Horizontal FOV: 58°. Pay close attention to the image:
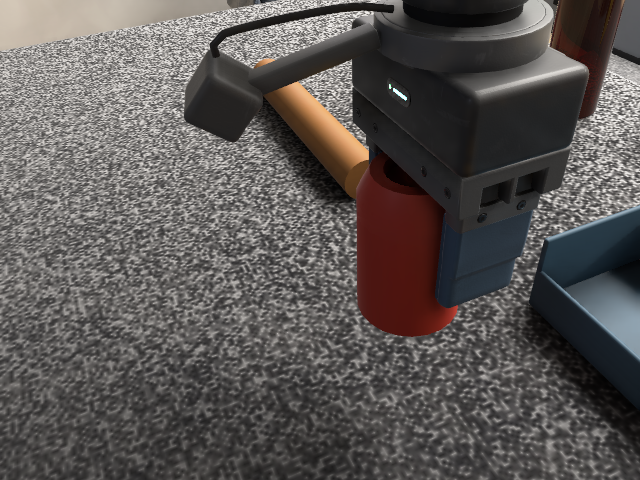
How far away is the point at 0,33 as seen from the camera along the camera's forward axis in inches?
117.63

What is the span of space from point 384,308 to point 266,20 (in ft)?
0.494

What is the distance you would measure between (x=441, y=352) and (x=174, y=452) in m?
0.179

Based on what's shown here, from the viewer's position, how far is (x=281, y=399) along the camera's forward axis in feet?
1.189

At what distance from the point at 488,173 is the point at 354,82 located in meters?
0.090

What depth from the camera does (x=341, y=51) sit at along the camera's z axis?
224 millimetres

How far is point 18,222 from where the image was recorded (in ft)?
1.717

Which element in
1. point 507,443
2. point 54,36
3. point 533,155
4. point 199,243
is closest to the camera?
point 533,155

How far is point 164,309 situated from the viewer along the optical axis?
0.429m

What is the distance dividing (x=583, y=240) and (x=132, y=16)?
3.291 metres

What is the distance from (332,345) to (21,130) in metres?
0.483

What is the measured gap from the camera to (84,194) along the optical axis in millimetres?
554

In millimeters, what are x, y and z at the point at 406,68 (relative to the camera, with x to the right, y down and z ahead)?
(34, -68, 231)

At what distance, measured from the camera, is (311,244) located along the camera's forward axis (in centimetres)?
47.9

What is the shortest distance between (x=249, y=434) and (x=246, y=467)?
21 millimetres

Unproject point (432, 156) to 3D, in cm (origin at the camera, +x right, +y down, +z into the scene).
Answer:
(4.5, -3.4, 23.3)

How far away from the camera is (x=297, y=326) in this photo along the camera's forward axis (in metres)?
0.409

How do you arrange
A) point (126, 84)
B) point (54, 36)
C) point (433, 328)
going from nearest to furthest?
point (433, 328) < point (126, 84) < point (54, 36)

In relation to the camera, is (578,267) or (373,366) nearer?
(373,366)

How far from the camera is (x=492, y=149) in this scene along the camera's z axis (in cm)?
21.4

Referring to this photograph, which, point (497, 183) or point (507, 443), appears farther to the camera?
point (507, 443)

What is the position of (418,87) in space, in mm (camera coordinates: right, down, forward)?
(38, -59, 226)

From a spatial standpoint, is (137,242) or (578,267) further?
(137,242)
